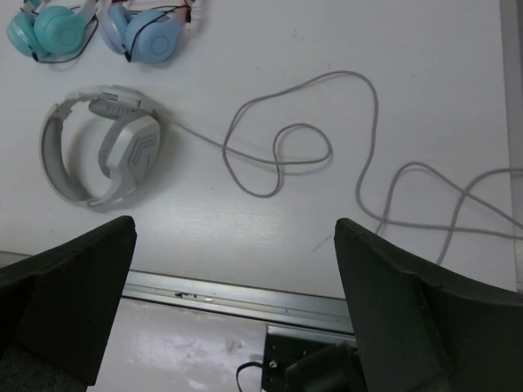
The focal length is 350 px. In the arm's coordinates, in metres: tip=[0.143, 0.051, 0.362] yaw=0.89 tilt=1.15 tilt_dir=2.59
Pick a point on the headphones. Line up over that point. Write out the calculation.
Headphones: pixel (129, 148)
Going straight down, the gripper lands at: (318, 259)
Offset right in the picture ~ -0.248 m
Offset up in the picture ~ 0.152 m
Picture right, in the arm's axes = (cos(yaw), sin(yaw)) = (cos(0.89), sin(0.89)) = (0.629, 0.777)
Picture up, in the arm's axes = (-sin(yaw), cos(yaw)) = (-0.777, 0.629)
Move = offset right * picture right + offset up * picture up = -0.248 * (0.629, 0.777) + 0.152 * (-0.777, 0.629) = (-0.274, -0.097) m
Goal = tip + move = (0.143, 0.051) + (-0.274, -0.097) = (-0.131, -0.046) m
Distance to move = sqrt((-0.274)**2 + (-0.097)**2) = 0.291 m
Lined up already (within 0.02 m)? 0.291 >= 0.02, so no
